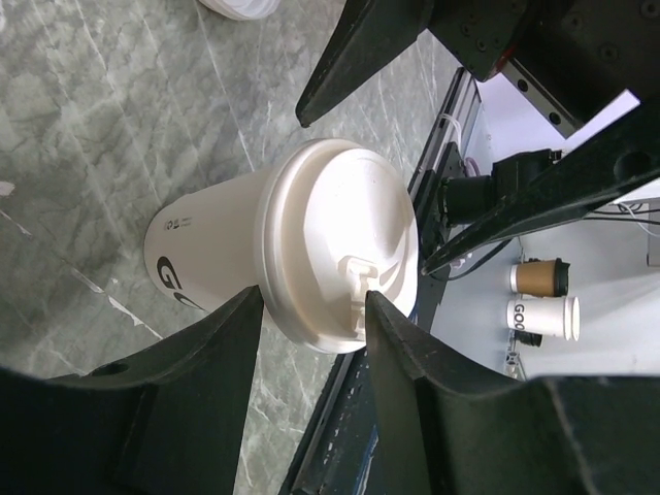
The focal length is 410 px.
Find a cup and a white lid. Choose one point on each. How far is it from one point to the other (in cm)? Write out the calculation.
Cup: at (553, 317), depth ≈ 80.0 cm
White lid: at (335, 239), depth ≈ 14.9 cm
Difference in the image plane ≈ 46.7 cm
Depth difference = 80.0 − 14.9 = 65.1 cm
Distance = √(difference in the image plane² + depth difference²) = √(46.7² + 65.1²) = 80.1 cm
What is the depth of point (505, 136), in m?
0.761
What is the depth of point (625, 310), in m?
1.112
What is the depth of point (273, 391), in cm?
29.2
